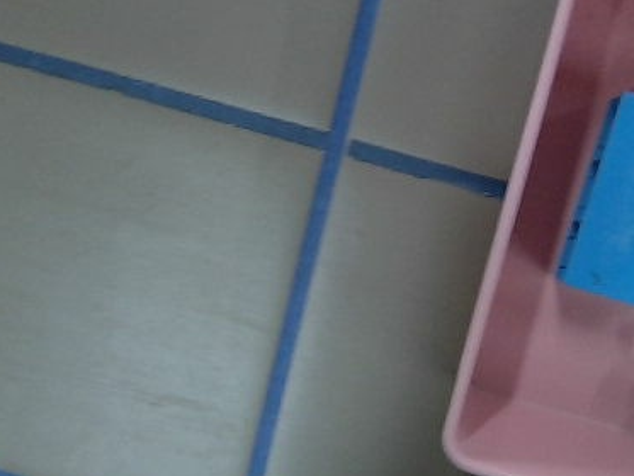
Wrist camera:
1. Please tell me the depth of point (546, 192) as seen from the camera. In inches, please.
15.9 inches
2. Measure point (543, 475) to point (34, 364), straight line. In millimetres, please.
291 millimetres
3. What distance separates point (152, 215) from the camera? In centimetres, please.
43.8 centimetres
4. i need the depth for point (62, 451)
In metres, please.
0.459 metres
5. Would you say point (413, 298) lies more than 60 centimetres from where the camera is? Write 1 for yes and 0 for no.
0
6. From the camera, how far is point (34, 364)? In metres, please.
0.457 metres
